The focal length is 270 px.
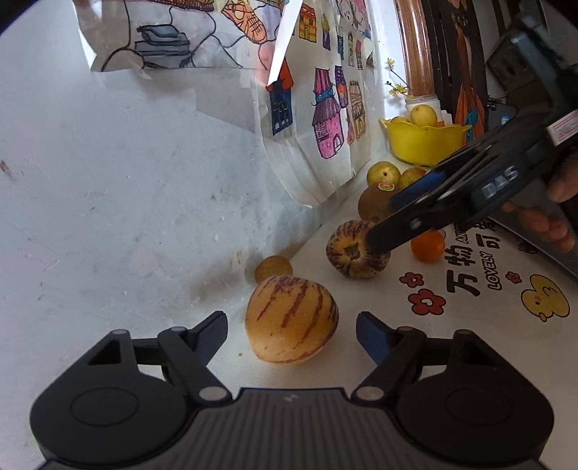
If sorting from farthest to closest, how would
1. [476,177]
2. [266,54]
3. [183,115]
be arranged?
1. [266,54]
2. [183,115]
3. [476,177]

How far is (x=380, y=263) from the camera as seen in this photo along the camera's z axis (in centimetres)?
20.1

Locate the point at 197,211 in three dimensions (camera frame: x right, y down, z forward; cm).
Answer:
(-5.8, -2.4, 15.8)

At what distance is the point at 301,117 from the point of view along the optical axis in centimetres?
24.2

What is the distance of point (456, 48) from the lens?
69.5 cm

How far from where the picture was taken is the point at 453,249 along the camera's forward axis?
0.243 m

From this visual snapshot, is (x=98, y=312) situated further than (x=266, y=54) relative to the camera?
No

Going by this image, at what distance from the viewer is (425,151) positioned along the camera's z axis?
484 mm

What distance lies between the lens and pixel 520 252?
216mm

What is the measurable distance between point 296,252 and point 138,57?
0.723 feet

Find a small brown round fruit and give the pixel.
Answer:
(273, 268)

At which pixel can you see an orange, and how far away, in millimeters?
[427, 246], 222 millimeters

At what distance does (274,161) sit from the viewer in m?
0.211

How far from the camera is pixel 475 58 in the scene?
2.752 feet

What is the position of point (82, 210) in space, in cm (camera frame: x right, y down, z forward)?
(-9.4, -1.8, 9.3)

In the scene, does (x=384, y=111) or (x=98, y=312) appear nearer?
(x=98, y=312)

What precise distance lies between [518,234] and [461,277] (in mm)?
115

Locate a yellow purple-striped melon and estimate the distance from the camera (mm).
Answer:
(290, 318), 132 mm

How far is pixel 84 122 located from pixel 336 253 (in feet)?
0.621

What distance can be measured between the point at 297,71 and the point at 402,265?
0.687ft

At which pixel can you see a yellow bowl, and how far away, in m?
[422,143], 0.473 m
